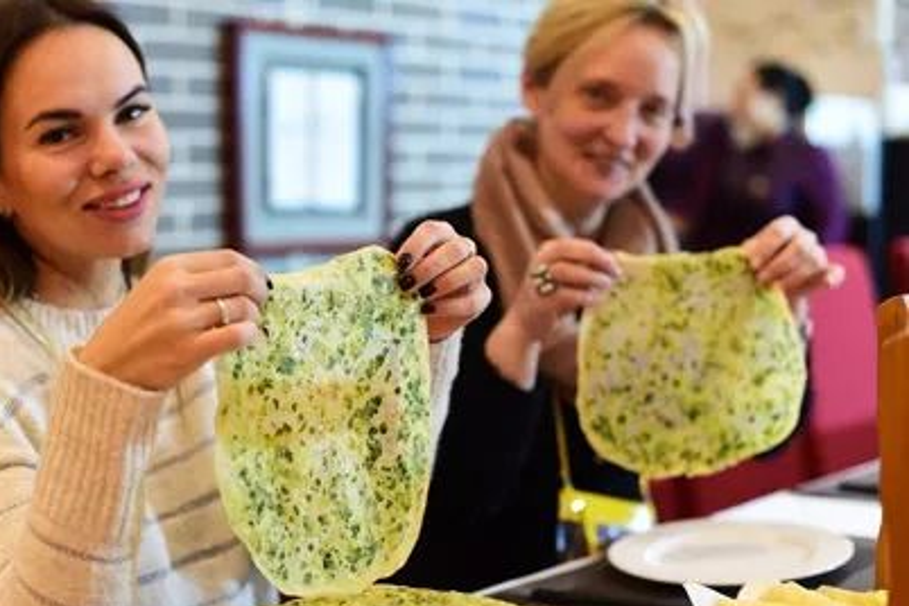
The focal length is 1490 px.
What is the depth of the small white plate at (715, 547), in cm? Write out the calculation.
Edge pixels: (607, 552), (854, 552)
Actual span ≈ 28.3 cm
Span in pixels = 854 − 607 = 247 px
Depth = focal length × actual span / span in pixels = 1490 × 28.3 / 247 = 170.7 cm
